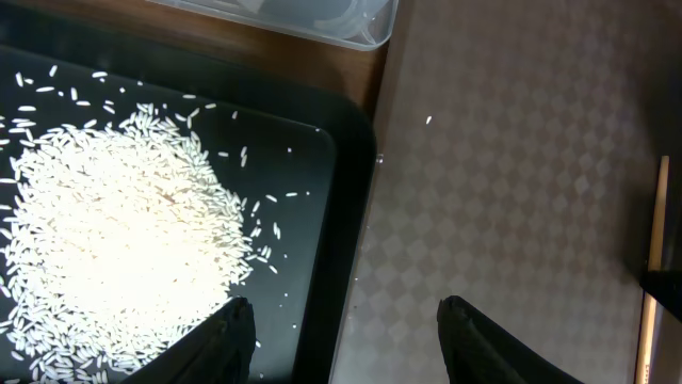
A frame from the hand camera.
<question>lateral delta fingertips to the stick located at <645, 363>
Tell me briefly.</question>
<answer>My estimate is 0.245 m right.</answer>
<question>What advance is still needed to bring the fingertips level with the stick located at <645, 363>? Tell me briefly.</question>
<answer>Close to 0.119 m.</answer>
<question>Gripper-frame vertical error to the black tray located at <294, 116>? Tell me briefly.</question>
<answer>Move 0.024 m up.</answer>
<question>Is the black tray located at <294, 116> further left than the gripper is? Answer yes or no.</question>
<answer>Yes.</answer>
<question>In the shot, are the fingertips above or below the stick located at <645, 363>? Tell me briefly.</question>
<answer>In the shot, the fingertips are above the stick located at <645, 363>.</answer>
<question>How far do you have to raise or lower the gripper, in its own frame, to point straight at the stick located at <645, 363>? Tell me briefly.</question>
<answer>Offset is 0.175 m down.</answer>
